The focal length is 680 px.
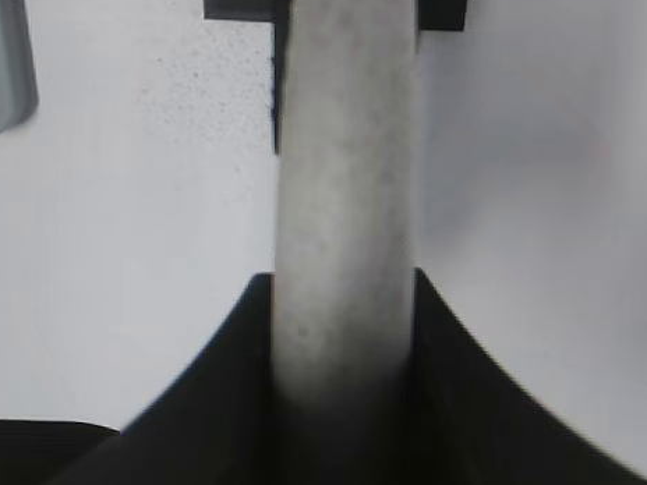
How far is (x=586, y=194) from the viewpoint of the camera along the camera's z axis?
22.6cm

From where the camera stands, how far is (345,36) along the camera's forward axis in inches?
3.60

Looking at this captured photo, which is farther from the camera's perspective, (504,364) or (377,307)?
(504,364)

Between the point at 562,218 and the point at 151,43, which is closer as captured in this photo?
the point at 151,43

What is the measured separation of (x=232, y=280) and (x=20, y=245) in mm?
72

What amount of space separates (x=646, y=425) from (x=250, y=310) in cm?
22.6

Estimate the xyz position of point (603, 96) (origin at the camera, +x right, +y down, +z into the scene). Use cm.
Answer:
(8.8, -4.6, 21.0)

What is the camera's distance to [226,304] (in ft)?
0.819

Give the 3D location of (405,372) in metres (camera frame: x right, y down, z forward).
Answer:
(0.011, 0.018, 0.096)

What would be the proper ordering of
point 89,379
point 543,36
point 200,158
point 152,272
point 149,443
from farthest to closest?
point 89,379
point 152,272
point 200,158
point 543,36
point 149,443

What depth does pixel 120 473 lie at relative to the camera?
68mm

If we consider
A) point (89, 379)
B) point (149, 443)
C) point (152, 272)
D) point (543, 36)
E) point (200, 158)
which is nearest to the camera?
point (149, 443)

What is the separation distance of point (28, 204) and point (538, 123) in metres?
0.169

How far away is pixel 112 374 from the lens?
26.6cm

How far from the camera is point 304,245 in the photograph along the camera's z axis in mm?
94

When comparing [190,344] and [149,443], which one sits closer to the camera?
[149,443]

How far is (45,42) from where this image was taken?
0.205 metres

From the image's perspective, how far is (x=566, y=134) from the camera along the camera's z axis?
216 millimetres

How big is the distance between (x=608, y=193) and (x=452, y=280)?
2.38 inches

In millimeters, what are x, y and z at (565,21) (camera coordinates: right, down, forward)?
(72, -66, 198)

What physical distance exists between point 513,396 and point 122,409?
221 mm

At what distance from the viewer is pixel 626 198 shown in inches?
8.93

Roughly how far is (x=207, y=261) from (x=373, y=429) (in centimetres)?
15.7
